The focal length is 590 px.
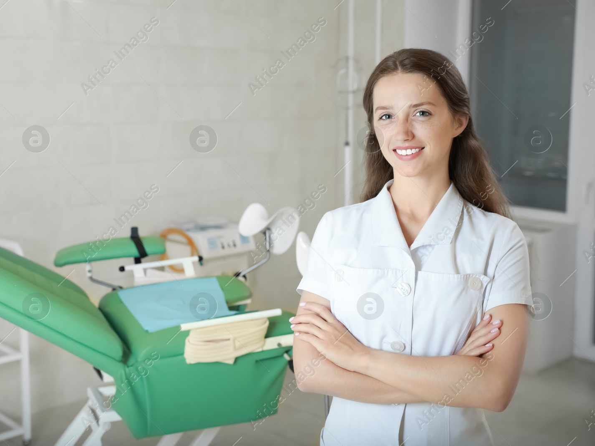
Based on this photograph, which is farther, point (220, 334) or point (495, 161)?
point (495, 161)

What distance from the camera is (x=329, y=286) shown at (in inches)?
55.3

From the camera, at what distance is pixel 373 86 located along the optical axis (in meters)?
1.45

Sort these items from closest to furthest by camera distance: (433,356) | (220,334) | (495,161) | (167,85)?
(433,356) → (220,334) → (167,85) → (495,161)

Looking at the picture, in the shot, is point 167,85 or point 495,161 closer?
point 167,85

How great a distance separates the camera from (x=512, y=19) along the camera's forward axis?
3741 mm

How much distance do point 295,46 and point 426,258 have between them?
2.83m

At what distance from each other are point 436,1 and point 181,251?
223cm

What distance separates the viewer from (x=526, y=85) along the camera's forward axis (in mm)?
3738

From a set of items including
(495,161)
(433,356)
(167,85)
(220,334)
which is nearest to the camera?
(433,356)

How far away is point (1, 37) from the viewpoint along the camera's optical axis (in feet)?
8.86

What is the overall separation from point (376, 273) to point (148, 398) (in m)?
0.97

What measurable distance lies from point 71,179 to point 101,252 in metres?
0.74

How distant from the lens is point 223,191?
3639 millimetres

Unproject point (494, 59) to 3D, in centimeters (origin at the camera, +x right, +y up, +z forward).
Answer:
(128, 106, 388)

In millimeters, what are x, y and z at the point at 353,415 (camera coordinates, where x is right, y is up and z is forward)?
(130, -443, 1369)

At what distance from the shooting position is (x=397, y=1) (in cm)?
383

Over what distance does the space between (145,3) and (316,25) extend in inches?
50.2

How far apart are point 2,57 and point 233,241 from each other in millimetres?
1453

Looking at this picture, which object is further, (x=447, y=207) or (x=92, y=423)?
(x=92, y=423)

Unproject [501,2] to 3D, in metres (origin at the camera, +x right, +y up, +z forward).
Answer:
(1.30, 1.40, 3.80)

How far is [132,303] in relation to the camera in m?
2.28

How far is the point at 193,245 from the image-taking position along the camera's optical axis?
3.15 m
